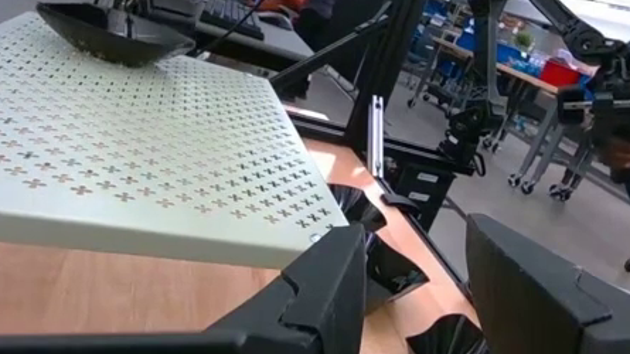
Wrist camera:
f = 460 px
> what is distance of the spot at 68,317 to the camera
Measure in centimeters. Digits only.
31.9
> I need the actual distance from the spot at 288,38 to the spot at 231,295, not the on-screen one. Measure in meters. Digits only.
1.009
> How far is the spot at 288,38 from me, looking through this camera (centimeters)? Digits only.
127.3
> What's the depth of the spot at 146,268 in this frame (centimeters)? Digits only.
38.5
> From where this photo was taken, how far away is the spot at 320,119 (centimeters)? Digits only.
90.2
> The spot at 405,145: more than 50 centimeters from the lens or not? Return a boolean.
true
